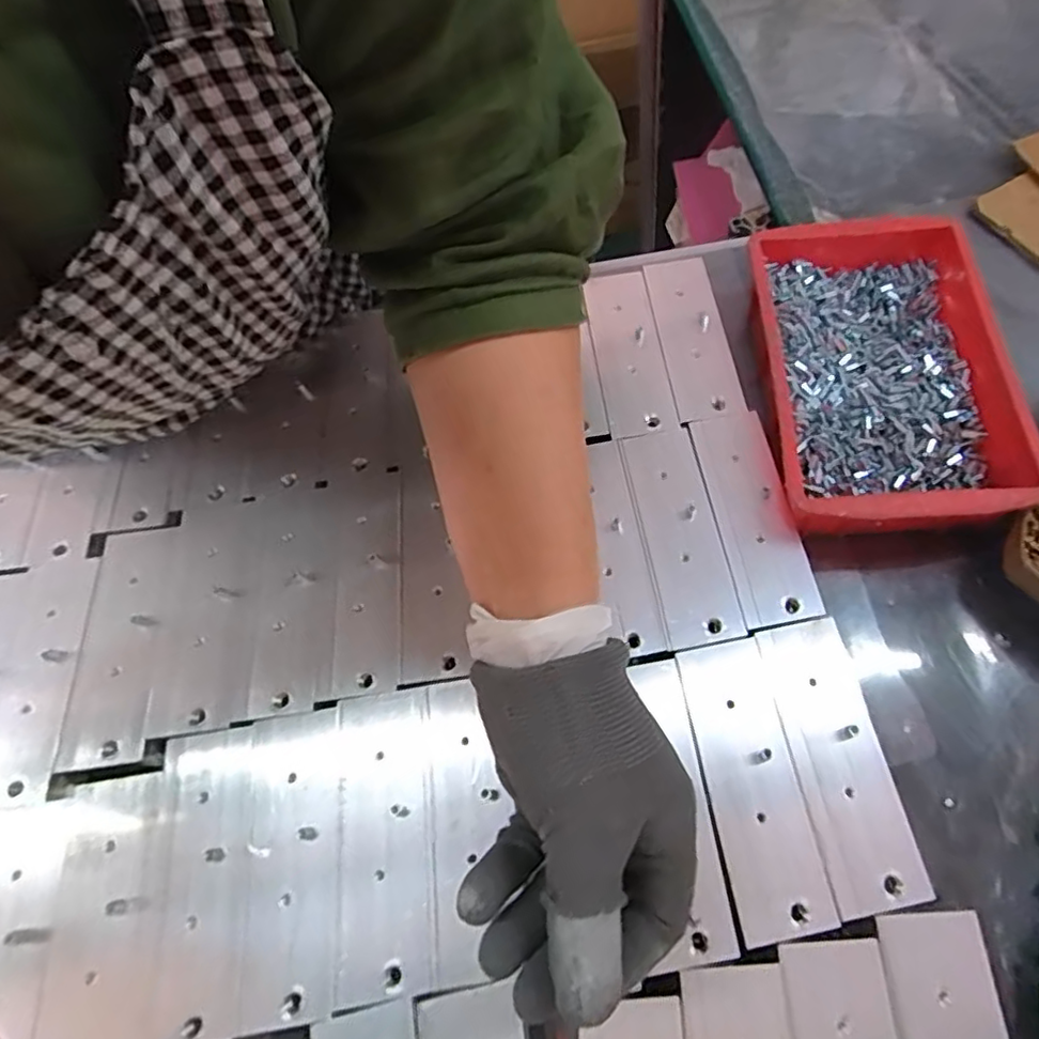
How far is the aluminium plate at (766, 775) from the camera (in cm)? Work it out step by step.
Opposite edges: (714, 645), (793, 939)
Real size ≈ 14.1 cm
Size in pixels = √((793 - 714)² + (939 - 645)²) = 304 px
Focal length ≈ 660 px
Depth = focal length · real size / size in pixels = 660 · 14.1 / 304 = 30.6 cm
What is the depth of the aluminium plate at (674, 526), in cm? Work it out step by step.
Opposite edges: (653, 432), (708, 644)
Real size ≈ 12.1 cm
Size in pixels = √((708 - 653)² + (644 - 432)²) = 219 px
Depth = focal length · real size / size in pixels = 660 · 12.1 / 219 = 36.5 cm
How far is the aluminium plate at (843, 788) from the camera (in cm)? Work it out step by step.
Opposite edges: (795, 623), (892, 912)
Real size ≈ 14.1 cm
Size in pixels = √((892 - 795)² + (912 - 623)²) = 305 px
Depth = focal length · real size / size in pixels = 660 · 14.1 / 305 = 30.5 cm
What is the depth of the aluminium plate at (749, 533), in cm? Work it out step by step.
Opposite edges: (724, 415), (788, 624)
Real size ≈ 12.1 cm
Size in pixels = √((788 - 724)² + (624 - 415)²) = 219 px
Depth = focal length · real size / size in pixels = 660 · 12.1 / 219 = 36.5 cm
